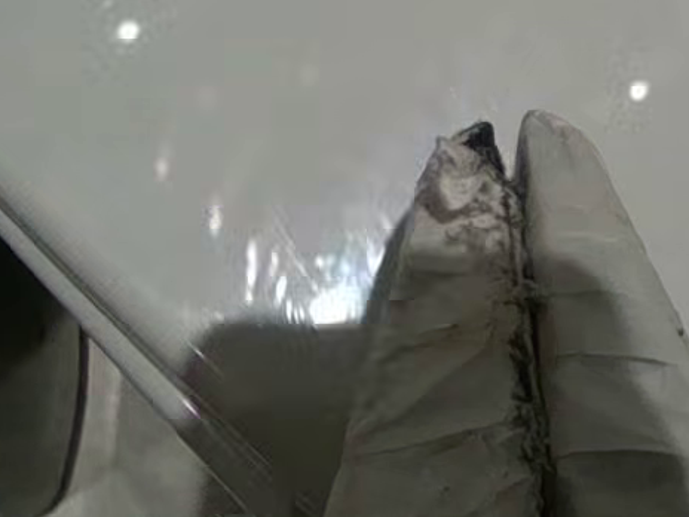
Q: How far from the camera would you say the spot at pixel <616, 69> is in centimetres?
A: about 19 cm
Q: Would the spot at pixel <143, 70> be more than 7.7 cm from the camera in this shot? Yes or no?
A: yes
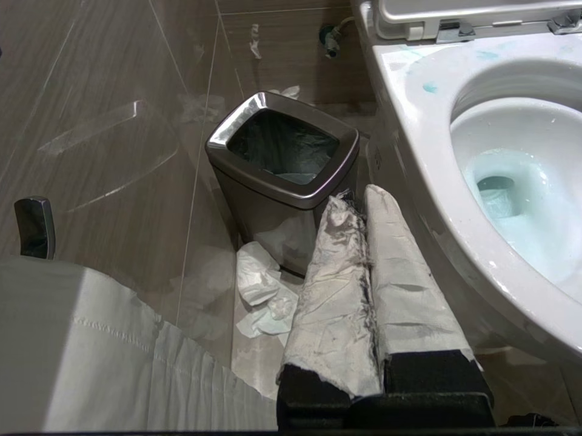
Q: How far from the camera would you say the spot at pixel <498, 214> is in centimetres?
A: about 61 cm
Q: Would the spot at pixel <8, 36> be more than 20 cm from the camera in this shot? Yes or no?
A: yes
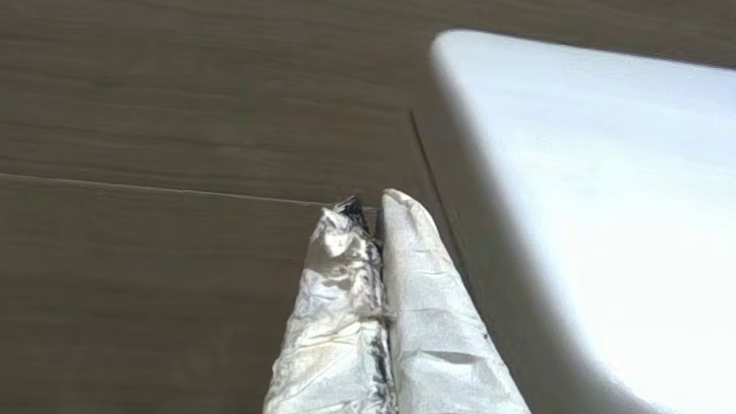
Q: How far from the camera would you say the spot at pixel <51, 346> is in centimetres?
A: about 54 cm
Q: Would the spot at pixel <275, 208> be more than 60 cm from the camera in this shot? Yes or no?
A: no
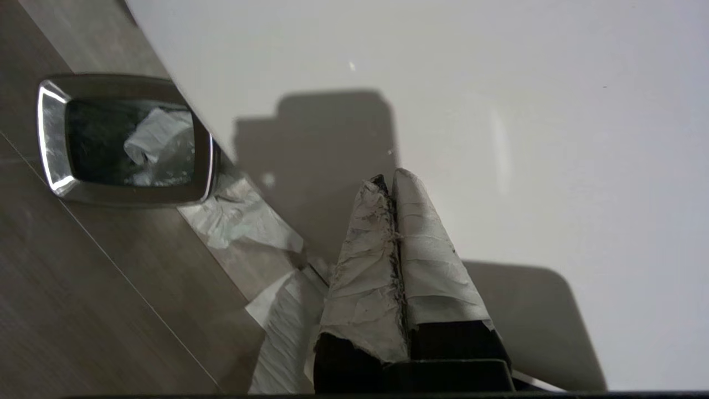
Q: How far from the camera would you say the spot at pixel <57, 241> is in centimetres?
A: about 48 cm
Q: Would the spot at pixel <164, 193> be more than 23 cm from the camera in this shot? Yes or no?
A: yes
